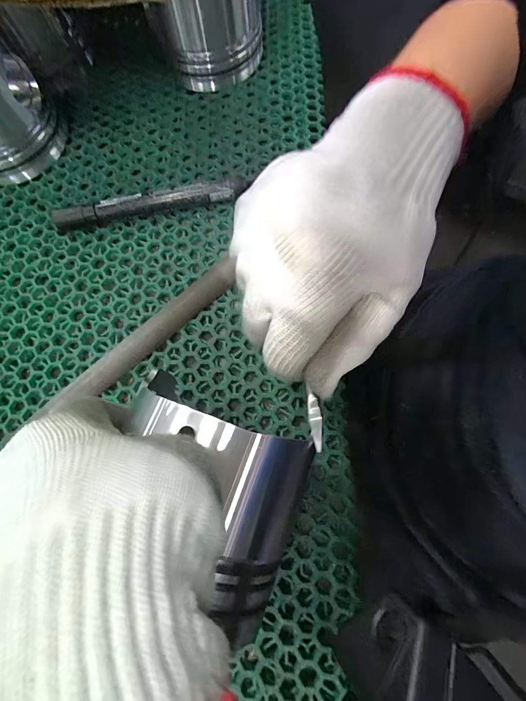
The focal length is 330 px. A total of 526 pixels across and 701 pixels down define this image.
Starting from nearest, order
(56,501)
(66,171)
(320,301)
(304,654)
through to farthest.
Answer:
(56,501) → (320,301) → (304,654) → (66,171)

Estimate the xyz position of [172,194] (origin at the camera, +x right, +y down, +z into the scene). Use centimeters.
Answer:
(-6.7, -11.6, 24.5)

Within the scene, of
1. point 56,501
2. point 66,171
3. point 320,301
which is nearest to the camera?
point 56,501

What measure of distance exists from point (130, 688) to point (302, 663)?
0.163m

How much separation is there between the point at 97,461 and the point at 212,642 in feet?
0.179

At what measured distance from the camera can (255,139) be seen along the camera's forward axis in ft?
0.906

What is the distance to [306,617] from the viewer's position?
0.183 m

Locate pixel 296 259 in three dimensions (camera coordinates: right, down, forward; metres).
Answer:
(0.013, -0.034, 0.126)

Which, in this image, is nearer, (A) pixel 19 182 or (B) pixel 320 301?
(B) pixel 320 301

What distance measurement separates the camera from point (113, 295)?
0.242 m

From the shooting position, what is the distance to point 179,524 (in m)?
0.090

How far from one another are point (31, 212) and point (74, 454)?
0.251 m

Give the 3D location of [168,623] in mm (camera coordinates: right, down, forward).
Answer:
(-20, 58, 70)

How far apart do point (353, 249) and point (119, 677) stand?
130 mm

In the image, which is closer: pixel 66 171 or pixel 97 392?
pixel 97 392

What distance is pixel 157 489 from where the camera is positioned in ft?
0.311

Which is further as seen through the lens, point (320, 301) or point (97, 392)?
point (97, 392)

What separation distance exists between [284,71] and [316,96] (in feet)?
0.128

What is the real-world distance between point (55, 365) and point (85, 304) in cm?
4.8

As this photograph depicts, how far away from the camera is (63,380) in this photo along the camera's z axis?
226mm

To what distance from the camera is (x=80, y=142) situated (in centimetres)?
28.0

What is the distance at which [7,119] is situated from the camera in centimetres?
25.6

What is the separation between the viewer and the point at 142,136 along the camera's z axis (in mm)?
280
